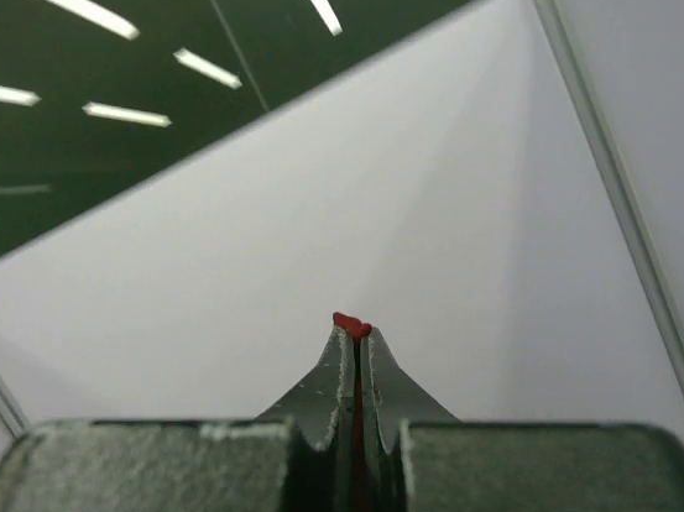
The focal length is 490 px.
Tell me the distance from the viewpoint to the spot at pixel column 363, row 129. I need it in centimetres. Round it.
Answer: approximately 78 cm
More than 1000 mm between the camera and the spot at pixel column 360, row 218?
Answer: nope
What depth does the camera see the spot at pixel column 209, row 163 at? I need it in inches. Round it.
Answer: approximately 32 in
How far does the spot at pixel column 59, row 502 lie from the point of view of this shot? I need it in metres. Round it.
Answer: approximately 0.03 m
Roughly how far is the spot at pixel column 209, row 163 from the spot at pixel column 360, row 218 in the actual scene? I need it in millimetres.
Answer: approximately 267 mm
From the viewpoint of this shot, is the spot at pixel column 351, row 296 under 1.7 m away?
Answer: yep
